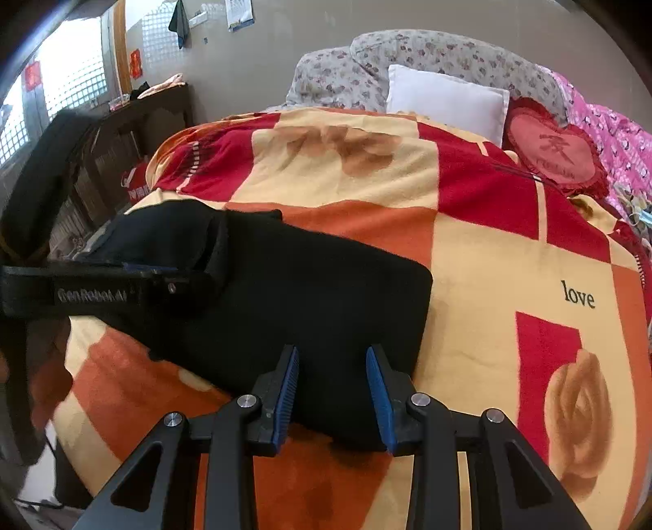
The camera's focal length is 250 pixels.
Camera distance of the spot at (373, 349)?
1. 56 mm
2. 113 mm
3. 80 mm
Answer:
2
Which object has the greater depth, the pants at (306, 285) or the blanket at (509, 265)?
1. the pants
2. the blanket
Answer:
2
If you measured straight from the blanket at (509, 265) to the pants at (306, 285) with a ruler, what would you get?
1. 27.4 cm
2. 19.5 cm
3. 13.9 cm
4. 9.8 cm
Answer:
2
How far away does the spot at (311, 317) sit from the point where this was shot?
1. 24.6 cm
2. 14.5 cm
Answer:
2
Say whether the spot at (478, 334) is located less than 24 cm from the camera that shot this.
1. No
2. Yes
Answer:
2
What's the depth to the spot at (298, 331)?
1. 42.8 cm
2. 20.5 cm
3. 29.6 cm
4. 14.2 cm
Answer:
4
